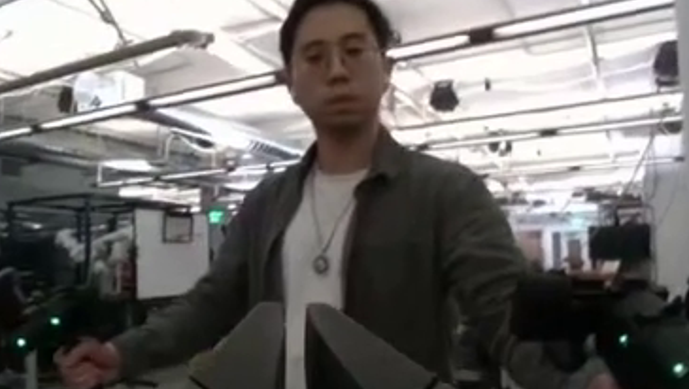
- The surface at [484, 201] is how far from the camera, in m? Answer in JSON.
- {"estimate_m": 0.96}
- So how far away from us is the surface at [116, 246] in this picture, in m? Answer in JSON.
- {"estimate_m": 5.16}
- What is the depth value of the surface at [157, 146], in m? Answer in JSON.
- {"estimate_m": 5.67}
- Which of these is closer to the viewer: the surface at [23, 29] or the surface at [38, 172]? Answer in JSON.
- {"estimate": "surface at [23, 29]"}
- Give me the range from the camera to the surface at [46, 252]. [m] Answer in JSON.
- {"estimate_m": 5.07}
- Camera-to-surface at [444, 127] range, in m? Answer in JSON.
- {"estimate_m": 5.71}
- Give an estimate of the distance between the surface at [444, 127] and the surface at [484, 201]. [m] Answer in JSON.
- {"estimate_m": 4.83}
